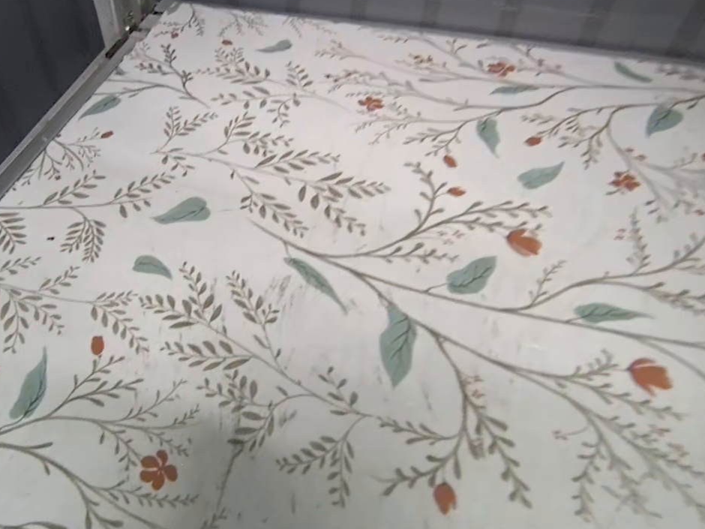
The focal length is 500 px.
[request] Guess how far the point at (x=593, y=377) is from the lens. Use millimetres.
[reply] ~239 mm.
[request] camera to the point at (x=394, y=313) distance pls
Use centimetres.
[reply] ~24.4 cm.
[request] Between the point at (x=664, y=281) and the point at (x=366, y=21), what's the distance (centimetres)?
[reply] ~28.1 cm.
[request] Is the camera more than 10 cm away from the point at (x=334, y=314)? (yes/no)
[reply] Yes.
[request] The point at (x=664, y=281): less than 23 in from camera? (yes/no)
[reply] Yes.
